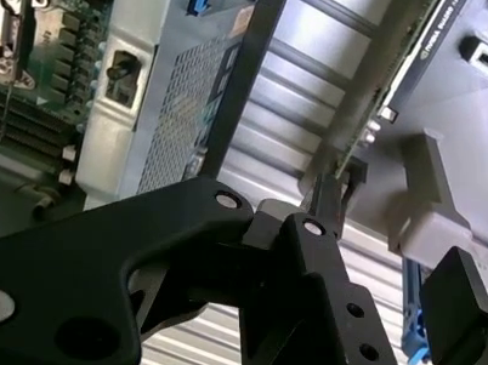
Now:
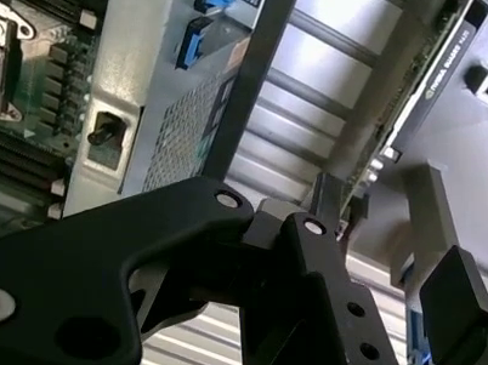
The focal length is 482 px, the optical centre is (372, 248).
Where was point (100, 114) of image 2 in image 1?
[117, 53]
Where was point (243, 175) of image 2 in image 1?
[246, 144]
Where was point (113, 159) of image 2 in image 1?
[128, 97]
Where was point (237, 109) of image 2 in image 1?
[240, 80]
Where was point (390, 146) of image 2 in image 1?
[387, 106]
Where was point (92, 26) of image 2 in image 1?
out of view
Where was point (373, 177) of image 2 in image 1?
[370, 138]
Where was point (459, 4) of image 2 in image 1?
out of view
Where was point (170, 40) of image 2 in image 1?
out of view
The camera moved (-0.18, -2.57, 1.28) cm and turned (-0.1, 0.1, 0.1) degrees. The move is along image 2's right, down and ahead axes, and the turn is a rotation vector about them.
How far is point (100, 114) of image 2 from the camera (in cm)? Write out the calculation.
Same point in image 1: (117, 53)
Lens distortion: small
Corrected for the turn = (117, 53) rotated by (0.1, -0.1, -0.1) degrees = (115, 52)
Disparity in y = 52 − 114 = -62 px
Pixels from centre = 52 − 248 = -196 px
Depth = (focal length × move down − pixels from centre × move ahead) / disparity = (482 × (-2.57) − (-196) × 1.28) / (-62) = (-1238.74 − (-250.88)) / (-62) = -987.86 / (-62) = 15.9 cm
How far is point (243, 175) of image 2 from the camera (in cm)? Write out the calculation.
Same point in image 1: (246, 144)
Lens distortion: small
Corrected for the turn = (246, 144) rotated by (0.1, -0.1, -0.1) degrees = (245, 143)
Disparity in y = 143 − 175 = -32 px
Pixels from centre = 143 − 248 = -105 px
Depth = (focal length × move down − pixels from centre × move ahead) / disparity = (482 × (-2.57) − (-105) × 1.28) / (-32) = (-1238.74 − (-134.4)) / (-32) = -1104.34 / (-32) = 34.5 cm
